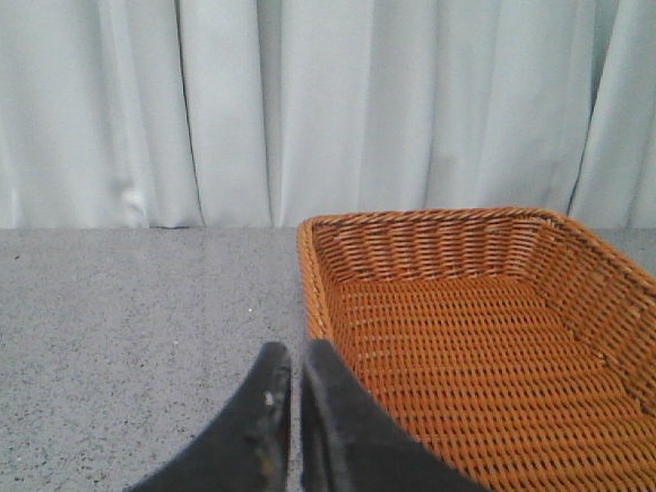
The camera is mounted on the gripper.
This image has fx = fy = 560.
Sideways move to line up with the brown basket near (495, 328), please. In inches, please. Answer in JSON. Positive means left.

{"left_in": -6.2}

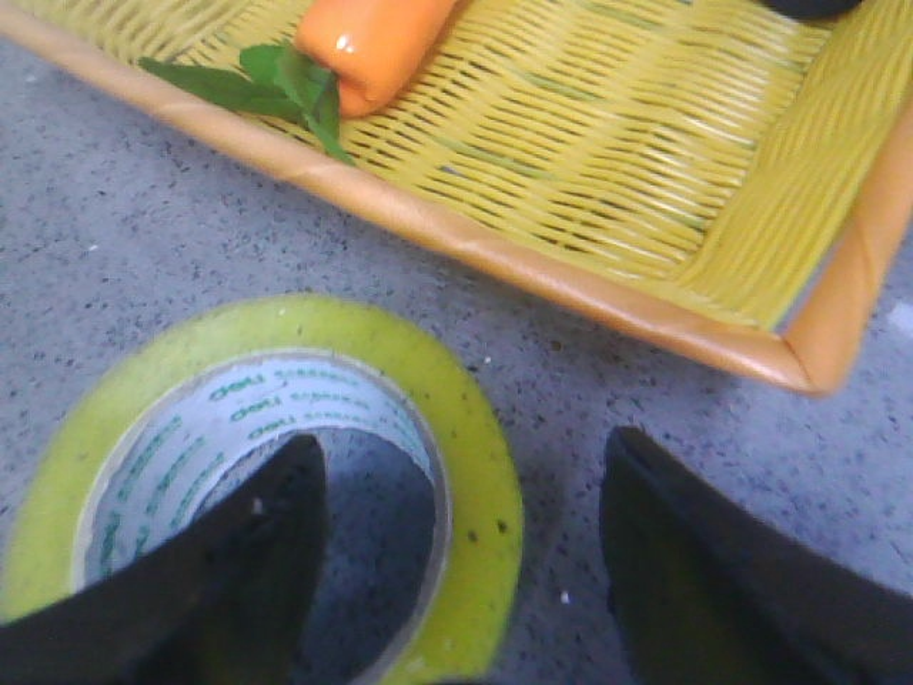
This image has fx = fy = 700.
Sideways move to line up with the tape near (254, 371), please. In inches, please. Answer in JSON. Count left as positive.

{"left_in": 2.0}

